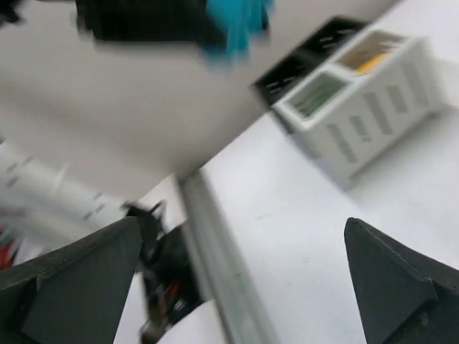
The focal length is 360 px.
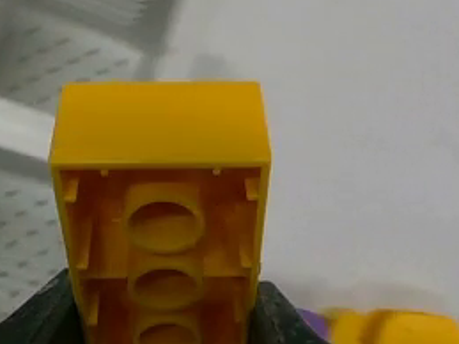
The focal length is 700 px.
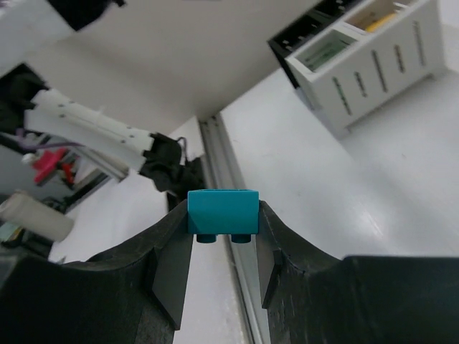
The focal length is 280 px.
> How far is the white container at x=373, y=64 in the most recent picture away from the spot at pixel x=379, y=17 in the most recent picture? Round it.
11 centimetres.
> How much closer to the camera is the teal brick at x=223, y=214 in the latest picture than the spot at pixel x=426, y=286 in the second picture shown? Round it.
35 centimetres.
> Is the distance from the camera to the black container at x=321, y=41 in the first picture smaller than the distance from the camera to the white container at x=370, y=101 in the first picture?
No.
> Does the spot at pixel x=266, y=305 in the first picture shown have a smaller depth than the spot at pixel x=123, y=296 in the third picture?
No.
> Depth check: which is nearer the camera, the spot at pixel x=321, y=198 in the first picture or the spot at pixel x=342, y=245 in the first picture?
The spot at pixel x=342, y=245 in the first picture.
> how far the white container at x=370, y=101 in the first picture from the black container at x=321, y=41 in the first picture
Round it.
20 centimetres.
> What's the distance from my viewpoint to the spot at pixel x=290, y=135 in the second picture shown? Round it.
46 centimetres.
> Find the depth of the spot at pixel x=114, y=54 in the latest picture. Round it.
68 centimetres.
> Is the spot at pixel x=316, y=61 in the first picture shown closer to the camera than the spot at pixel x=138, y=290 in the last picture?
No.
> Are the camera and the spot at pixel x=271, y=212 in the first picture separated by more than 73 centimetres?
No.
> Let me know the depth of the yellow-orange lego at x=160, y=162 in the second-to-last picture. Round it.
10 centimetres.
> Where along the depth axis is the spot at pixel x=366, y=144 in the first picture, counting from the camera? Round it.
48 centimetres.
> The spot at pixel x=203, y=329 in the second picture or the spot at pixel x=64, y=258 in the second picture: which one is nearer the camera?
The spot at pixel x=203, y=329 in the second picture.
